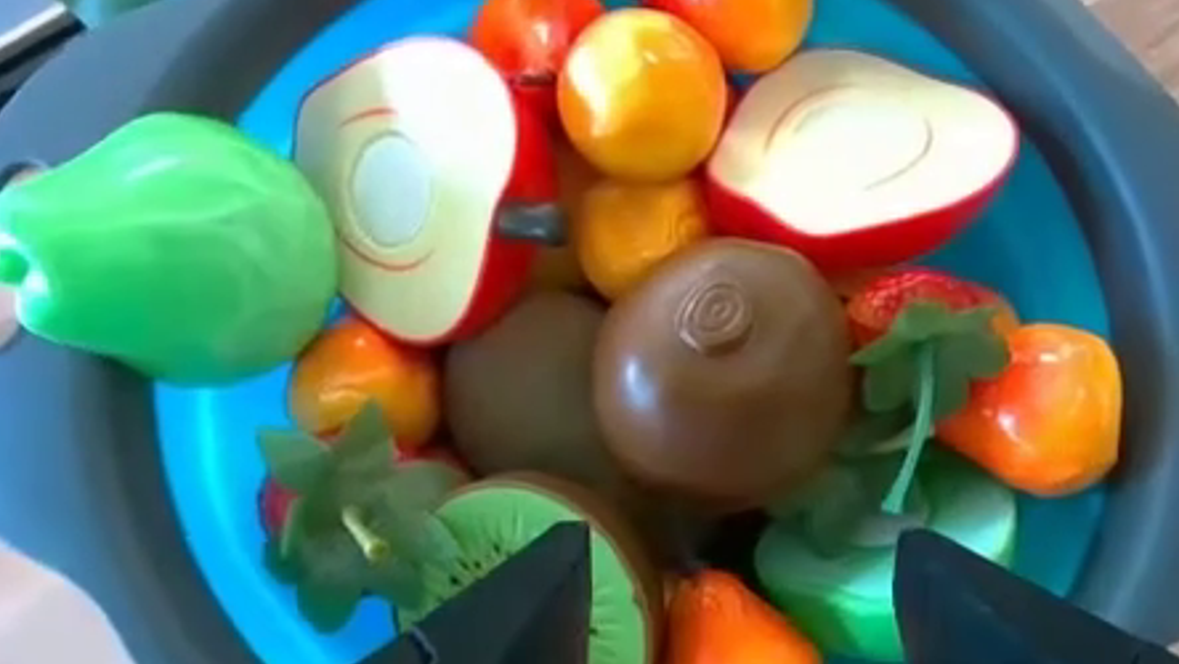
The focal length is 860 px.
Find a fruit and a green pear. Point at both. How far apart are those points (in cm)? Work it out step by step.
Fruit: at (723, 341), depth ≈ 14.1 cm
Green pear: at (181, 235), depth ≈ 13.7 cm
Gap in the image plane ≈ 8.9 cm
Depth gap = 14.1 - 13.7 = 0.4 cm
Straight-line distance = √(gap in the image plane² + depth gap²) = √(8.9² + 0.4²) = 8.9 cm
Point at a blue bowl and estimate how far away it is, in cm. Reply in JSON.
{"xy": [62, 516], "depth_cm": 14.2}
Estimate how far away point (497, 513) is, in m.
0.15
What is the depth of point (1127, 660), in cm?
7.0
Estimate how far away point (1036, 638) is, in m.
0.07
